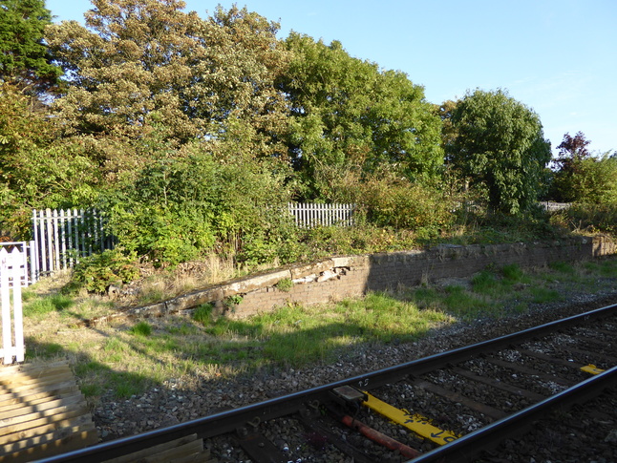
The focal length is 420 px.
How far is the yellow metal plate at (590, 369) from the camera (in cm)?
494.1
